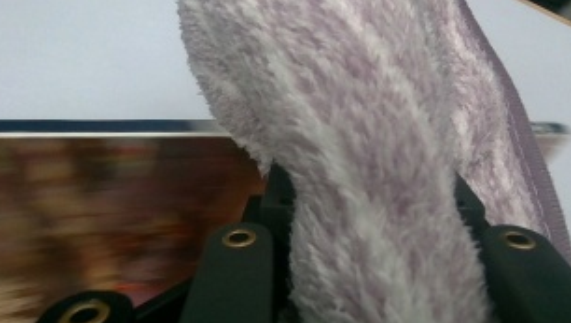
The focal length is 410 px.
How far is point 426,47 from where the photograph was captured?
0.085m

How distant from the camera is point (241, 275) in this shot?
6.5 centimetres

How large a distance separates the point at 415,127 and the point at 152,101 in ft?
0.650

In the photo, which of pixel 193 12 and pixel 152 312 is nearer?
pixel 152 312

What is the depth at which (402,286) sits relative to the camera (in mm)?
64

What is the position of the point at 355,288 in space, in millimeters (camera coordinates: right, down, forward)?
(11, 21, 65)

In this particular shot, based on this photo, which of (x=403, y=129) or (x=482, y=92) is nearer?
(x=403, y=129)

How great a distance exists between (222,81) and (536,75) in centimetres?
27.4

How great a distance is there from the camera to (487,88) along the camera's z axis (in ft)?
0.378

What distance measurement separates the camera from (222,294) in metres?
0.061

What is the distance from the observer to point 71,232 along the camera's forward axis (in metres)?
0.120

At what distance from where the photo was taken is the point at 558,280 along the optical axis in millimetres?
60

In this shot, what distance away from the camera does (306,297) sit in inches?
2.72

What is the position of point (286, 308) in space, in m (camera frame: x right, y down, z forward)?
(0.000, 0.026, 0.072)

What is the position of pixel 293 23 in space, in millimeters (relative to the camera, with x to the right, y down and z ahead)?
(2, -28, 81)

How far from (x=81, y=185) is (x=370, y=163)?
76mm

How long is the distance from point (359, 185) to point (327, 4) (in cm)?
3.7

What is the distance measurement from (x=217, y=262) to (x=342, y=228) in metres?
0.022

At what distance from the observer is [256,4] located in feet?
0.275

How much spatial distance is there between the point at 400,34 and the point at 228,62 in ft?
0.122
